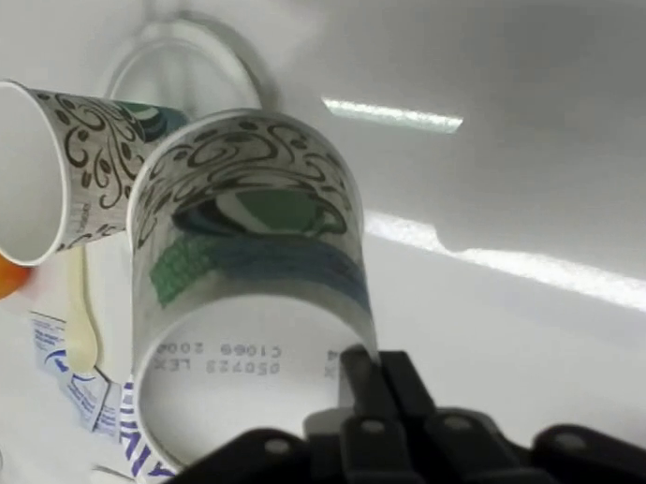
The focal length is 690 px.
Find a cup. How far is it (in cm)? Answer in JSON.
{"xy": [252, 303], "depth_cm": 16.1}
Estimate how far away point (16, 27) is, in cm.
49.4
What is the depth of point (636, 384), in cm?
29.1
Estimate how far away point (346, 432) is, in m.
0.126
